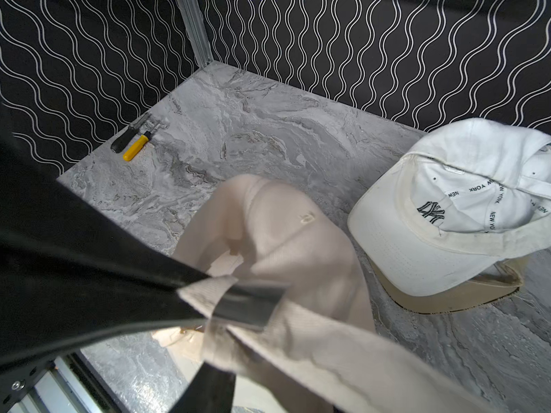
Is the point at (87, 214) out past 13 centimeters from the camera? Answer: No.
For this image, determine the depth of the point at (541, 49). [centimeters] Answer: 37.6 centimeters.
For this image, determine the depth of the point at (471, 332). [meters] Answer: 0.331 meters.
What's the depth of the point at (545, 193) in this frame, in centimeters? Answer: 26.9 centimeters.
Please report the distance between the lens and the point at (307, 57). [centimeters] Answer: 61.5 centimeters.
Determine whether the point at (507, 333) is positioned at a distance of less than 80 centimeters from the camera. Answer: Yes.
